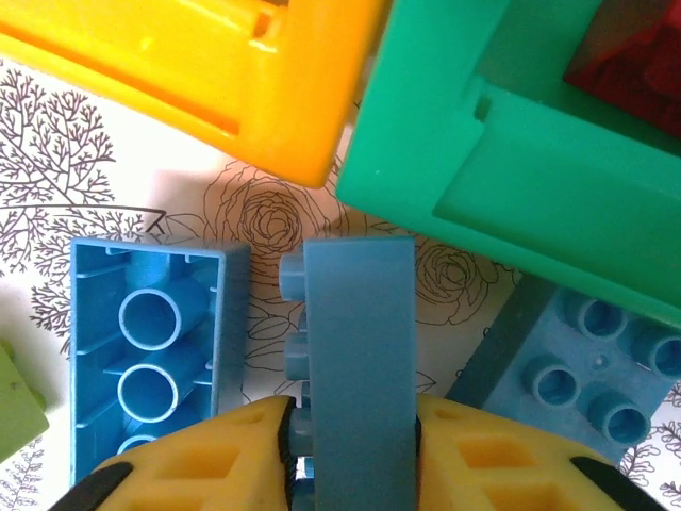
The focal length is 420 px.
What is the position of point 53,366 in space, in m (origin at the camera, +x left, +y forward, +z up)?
(0.078, 0.110, -0.030)

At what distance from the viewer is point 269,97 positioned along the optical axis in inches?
2.42

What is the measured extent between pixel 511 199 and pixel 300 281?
0.036m

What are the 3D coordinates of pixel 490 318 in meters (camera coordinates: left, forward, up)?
(-0.037, 0.103, -0.016)

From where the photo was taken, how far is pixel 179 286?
91 millimetres

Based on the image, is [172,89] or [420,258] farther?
[420,258]

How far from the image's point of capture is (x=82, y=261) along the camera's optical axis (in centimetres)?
8.3

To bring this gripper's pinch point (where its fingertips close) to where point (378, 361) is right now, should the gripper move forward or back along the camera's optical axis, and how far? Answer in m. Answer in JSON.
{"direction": "back", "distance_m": 0.023}

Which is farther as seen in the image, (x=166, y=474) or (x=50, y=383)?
(x=50, y=383)

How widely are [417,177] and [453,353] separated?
6.0 cm

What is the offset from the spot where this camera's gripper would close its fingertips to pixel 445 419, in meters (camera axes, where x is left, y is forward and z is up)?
(-0.017, -0.018, 0.006)

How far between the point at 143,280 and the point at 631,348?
10.9 centimetres

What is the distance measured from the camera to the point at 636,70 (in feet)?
0.259

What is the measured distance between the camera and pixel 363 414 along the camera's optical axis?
7.1cm

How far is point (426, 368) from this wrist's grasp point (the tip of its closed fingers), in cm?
2.4

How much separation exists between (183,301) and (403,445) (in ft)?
0.173

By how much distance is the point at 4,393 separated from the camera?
99 mm

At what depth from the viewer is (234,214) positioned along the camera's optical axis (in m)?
0.103

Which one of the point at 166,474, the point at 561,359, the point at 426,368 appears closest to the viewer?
the point at 166,474

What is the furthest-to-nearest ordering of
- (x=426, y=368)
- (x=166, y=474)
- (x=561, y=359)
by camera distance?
(x=426, y=368)
(x=561, y=359)
(x=166, y=474)

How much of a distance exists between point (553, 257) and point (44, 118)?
119 mm

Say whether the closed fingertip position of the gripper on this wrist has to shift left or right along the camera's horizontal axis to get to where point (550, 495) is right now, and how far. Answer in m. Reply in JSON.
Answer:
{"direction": "right", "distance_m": 0.028}

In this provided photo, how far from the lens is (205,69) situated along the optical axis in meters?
0.063

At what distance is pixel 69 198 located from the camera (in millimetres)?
104

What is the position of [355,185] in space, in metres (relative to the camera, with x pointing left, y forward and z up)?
(-0.002, 0.062, 0.010)

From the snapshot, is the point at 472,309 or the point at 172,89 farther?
the point at 472,309
